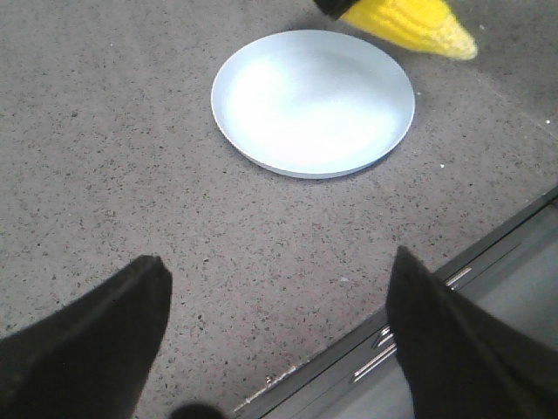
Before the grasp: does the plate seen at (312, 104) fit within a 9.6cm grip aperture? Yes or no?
no
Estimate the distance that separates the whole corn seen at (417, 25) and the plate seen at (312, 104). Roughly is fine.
12cm
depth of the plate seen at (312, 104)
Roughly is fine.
40cm
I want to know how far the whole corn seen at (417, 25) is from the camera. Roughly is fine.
30cm
